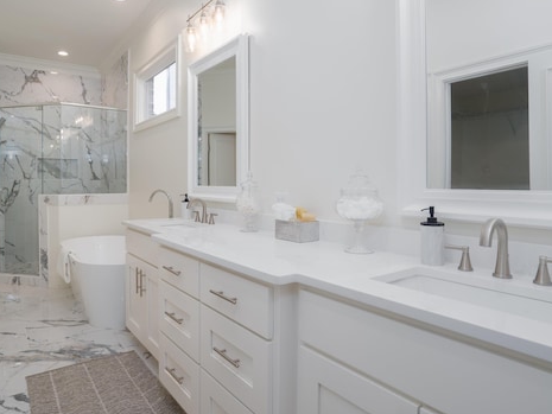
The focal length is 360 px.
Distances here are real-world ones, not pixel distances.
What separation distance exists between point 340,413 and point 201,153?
78.5 inches

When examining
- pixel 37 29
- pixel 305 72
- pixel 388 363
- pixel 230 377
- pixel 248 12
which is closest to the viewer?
pixel 388 363

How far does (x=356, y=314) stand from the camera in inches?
36.4

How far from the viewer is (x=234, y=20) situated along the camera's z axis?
2200 mm

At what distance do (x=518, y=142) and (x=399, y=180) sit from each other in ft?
1.21

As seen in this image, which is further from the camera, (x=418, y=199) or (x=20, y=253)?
(x=20, y=253)

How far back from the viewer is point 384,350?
2.84 feet

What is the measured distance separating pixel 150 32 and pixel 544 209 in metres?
3.49

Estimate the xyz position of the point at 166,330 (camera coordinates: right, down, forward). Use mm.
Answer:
(-525, 587, 1695)

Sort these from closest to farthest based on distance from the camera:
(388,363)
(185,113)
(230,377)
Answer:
1. (388,363)
2. (230,377)
3. (185,113)

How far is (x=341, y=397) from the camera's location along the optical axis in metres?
0.97

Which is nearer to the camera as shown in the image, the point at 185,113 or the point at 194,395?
the point at 194,395

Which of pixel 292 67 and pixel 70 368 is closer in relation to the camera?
pixel 292 67

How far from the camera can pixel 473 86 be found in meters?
1.20

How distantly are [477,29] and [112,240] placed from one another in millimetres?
3714

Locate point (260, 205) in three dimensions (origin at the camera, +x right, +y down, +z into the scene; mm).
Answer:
(-93, -9, 2013)

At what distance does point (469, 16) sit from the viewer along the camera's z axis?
1.20 meters

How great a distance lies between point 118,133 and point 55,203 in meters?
1.09

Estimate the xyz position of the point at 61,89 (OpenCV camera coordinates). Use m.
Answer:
(-3.10, -1.69, 4.84)

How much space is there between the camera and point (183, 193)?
2.83 metres

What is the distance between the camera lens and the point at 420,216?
4.28ft

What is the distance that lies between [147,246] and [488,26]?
1920 millimetres

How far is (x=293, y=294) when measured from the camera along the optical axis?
112 cm
